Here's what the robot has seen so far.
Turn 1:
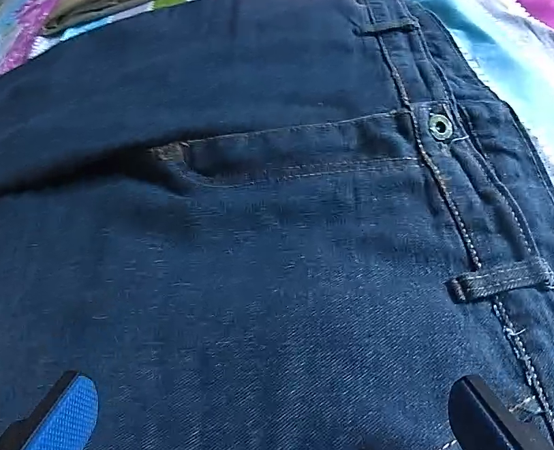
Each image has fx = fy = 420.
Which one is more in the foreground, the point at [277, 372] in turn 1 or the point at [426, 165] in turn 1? the point at [277, 372] in turn 1
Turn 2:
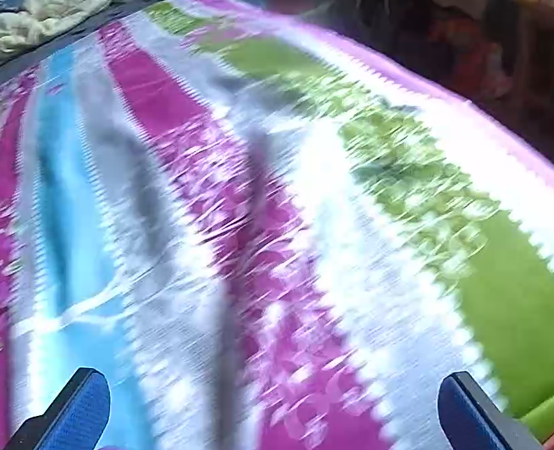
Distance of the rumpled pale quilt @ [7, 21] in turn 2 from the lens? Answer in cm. about 101.3 centimetres
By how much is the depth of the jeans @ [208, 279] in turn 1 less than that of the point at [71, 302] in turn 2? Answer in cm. 6.5 centimetres
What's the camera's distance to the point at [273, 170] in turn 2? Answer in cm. about 30.3 centimetres
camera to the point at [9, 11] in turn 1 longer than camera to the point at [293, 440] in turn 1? yes
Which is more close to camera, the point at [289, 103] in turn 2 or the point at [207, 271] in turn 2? the point at [207, 271] in turn 2
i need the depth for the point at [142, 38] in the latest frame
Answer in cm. about 71.1 centimetres
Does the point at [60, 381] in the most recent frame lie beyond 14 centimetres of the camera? yes
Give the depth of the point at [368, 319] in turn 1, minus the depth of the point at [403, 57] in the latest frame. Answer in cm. -129.0 centimetres
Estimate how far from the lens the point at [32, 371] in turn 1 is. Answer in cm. about 18.1 centimetres
